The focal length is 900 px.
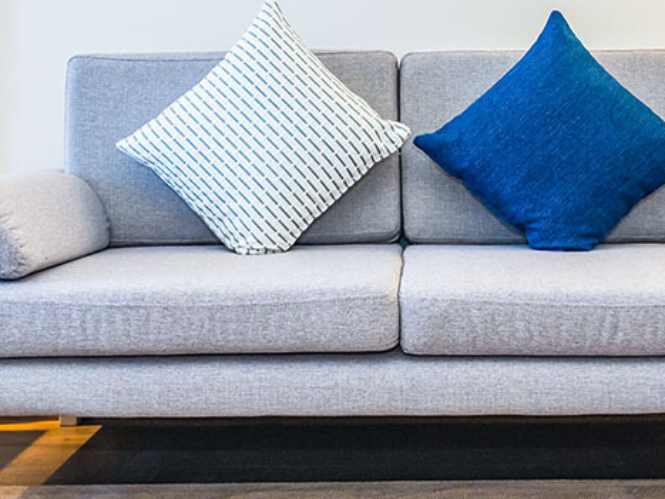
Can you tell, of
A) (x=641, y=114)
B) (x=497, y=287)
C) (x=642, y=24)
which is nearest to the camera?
(x=497, y=287)

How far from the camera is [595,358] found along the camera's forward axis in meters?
1.59

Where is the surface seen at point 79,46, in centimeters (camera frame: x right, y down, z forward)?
(-71, -57, 255)

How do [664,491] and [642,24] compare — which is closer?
[664,491]

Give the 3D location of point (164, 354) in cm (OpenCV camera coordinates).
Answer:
(-30, 19, 164)

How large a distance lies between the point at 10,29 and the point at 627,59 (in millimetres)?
1679

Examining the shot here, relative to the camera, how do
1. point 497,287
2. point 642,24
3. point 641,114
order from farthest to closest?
point 642,24 → point 641,114 → point 497,287

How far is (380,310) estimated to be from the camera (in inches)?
62.7

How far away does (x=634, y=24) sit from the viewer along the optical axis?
2435mm

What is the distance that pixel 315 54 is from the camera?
7.36 ft

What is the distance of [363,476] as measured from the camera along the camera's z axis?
1974 millimetres

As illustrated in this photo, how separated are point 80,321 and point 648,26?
1.73 m

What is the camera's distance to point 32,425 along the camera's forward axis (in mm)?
2417

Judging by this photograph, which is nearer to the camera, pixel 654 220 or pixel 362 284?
pixel 362 284

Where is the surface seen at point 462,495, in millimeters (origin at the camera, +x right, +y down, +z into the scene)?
(263, 497, 1818)

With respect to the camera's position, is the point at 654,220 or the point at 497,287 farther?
the point at 654,220

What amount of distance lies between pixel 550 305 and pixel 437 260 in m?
0.34

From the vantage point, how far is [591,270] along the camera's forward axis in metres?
1.68

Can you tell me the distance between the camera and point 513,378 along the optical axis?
5.23ft

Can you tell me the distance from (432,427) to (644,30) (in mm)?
1239

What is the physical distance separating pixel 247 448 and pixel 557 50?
1199 millimetres

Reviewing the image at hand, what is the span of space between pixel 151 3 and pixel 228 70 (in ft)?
2.06

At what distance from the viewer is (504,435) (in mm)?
2223
